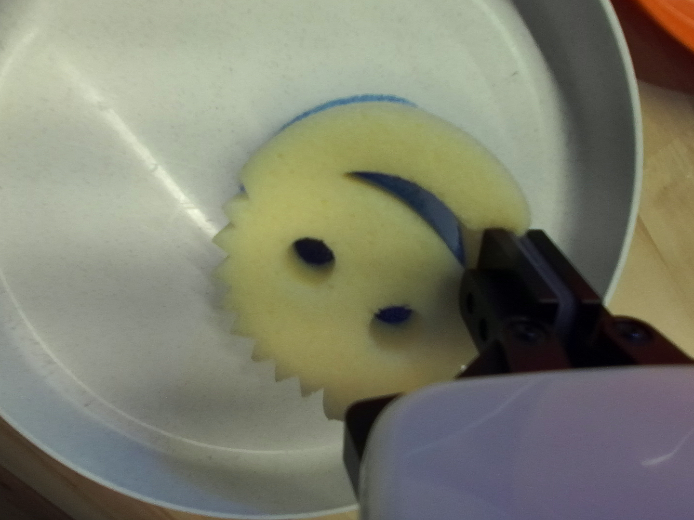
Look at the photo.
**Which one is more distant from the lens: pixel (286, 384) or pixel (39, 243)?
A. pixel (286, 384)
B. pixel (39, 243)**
A

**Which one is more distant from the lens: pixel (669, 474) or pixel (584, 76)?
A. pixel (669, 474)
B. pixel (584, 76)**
B

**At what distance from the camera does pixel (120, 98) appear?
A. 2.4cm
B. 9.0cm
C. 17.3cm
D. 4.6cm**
C

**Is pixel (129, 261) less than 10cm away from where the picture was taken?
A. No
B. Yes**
A

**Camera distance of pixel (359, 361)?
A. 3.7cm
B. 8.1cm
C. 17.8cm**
C

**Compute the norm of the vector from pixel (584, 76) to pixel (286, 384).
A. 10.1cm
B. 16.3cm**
B

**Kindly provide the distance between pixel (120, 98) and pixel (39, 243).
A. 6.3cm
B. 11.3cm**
A

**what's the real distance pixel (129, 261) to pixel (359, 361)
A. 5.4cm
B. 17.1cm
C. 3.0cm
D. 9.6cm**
D

